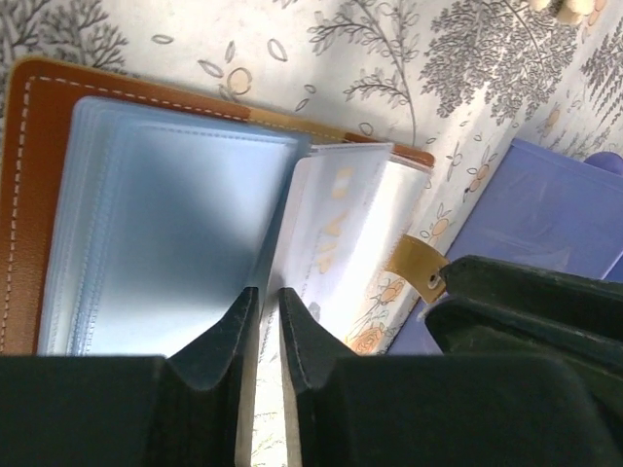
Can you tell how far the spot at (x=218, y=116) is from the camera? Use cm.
Around 11.5 cm.
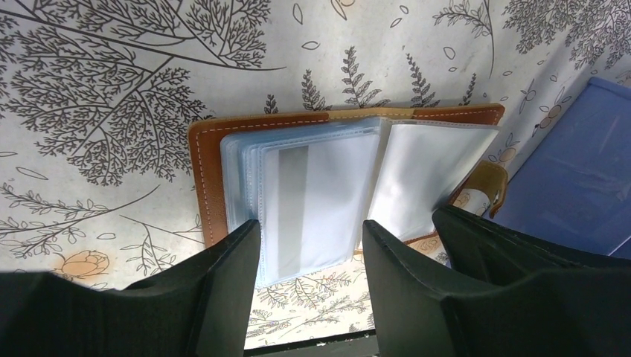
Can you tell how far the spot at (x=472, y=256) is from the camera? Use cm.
Around 18.5 cm.
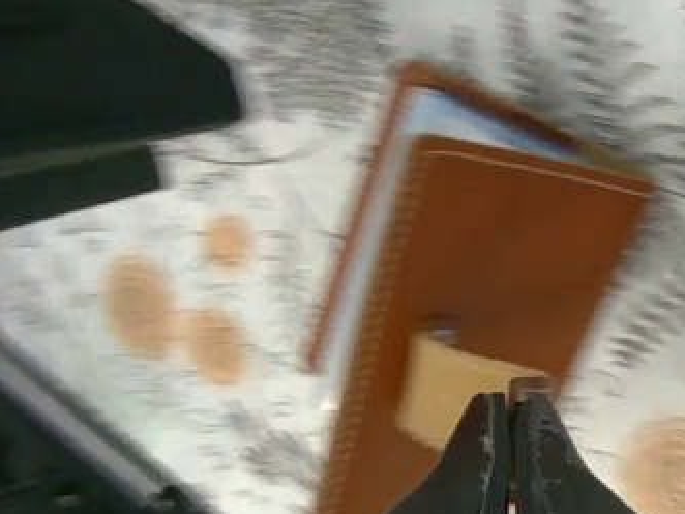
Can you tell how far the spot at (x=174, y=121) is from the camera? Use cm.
Around 18.1 cm.
